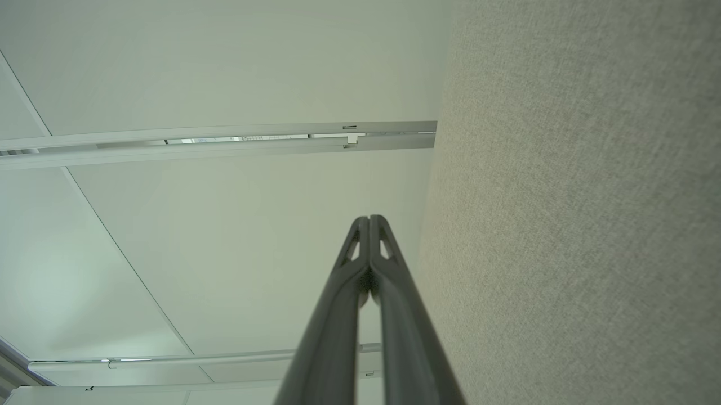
Query: how far away is the spot at column 613, row 139 from the camera in this shot
(a) 13.0 centimetres (b) 8.7 centimetres
Result: a
Query: Let me know the depth of the spot at column 630, row 299.
(a) 12.4 centimetres (b) 25.5 centimetres
Result: a
Query: camera to the spot at column 237, row 270 distance pls
(a) 19.8 centimetres (b) 90.6 centimetres (c) 42.4 centimetres (d) 9.2 centimetres
Result: b
Query: Find which of the spot at column 621, row 374 and the spot at column 232, row 64 lies farther from the camera.
(a) the spot at column 621, row 374 (b) the spot at column 232, row 64
Result: b
